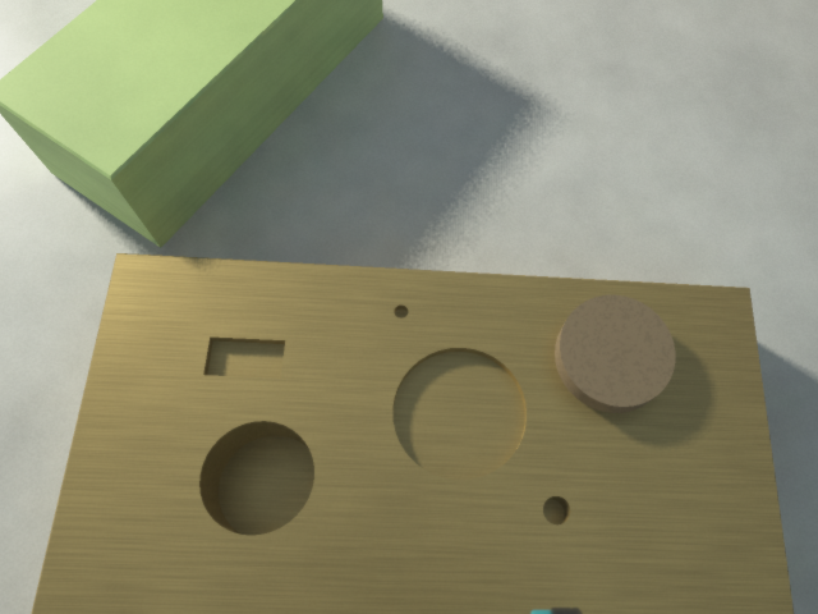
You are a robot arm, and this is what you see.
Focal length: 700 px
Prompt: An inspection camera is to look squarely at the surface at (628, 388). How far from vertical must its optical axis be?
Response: Around 0 deg.

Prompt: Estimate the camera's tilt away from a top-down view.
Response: Around 22 deg.

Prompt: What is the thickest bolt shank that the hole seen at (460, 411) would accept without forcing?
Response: Around 0.041 m.

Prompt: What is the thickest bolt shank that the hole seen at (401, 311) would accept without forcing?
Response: Around 0.004 m.

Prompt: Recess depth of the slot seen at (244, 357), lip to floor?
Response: Around 0.004 m.

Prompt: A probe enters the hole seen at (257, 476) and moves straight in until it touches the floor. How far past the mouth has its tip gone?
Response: Around 0.021 m.

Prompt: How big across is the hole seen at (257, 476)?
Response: Around 0.032 m.

